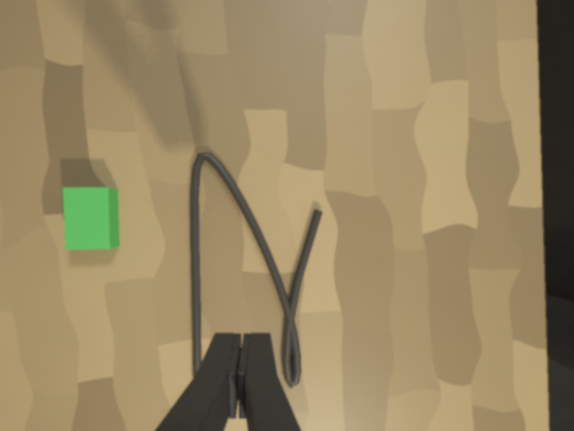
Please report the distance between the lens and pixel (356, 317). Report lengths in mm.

From the lens, pixel (356, 317) is about 250 mm away.

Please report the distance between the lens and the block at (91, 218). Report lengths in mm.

From the lens, the block at (91, 218) is about 213 mm away.

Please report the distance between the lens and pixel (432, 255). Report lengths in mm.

From the lens, pixel (432, 255) is about 255 mm away.

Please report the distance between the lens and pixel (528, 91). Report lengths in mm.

From the lens, pixel (528, 91) is about 260 mm away.

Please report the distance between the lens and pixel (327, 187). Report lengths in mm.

From the lens, pixel (327, 187) is about 246 mm away.

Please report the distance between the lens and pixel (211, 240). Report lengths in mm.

From the lens, pixel (211, 240) is about 239 mm away.

